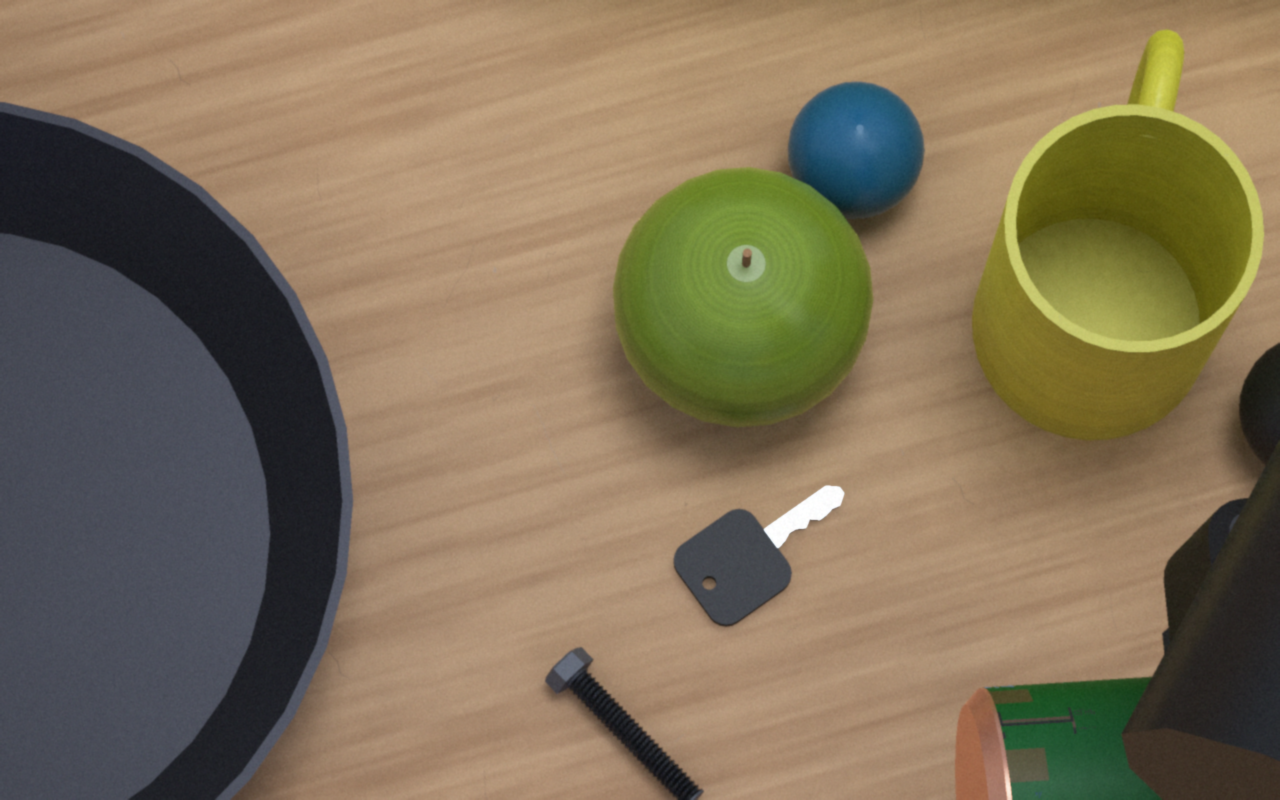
How much jaw opening does the ball near (857, 148) require (cm)? -> 3.9
What's the z-distance of the key from the camera (cm)? -> 104.4
